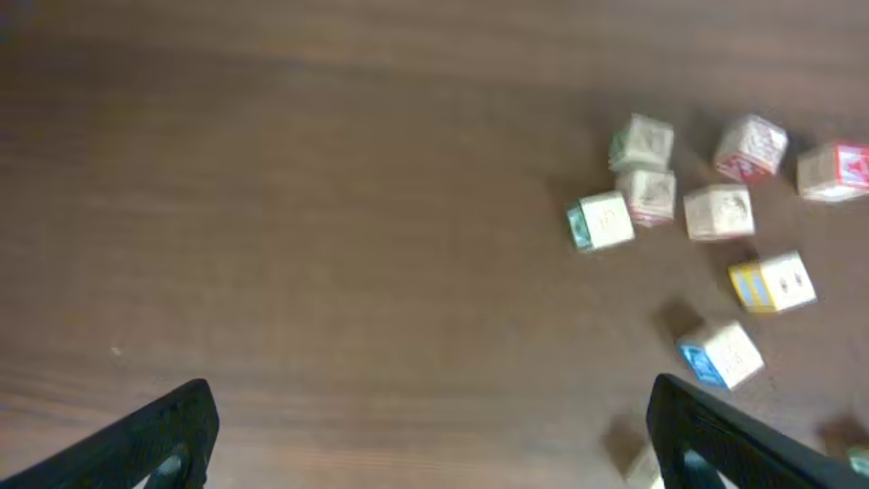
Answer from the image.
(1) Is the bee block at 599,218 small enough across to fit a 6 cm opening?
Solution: yes
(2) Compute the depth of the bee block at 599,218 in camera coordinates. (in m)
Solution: From where the picture was taken, the bee block at 599,218 is about 0.297 m away.
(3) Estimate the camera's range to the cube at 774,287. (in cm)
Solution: The camera is separated from the cube at 774,287 by 29.5 cm.
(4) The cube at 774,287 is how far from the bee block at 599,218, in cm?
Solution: As the crow flies, the bee block at 599,218 to the cube at 774,287 is 12.8 cm.
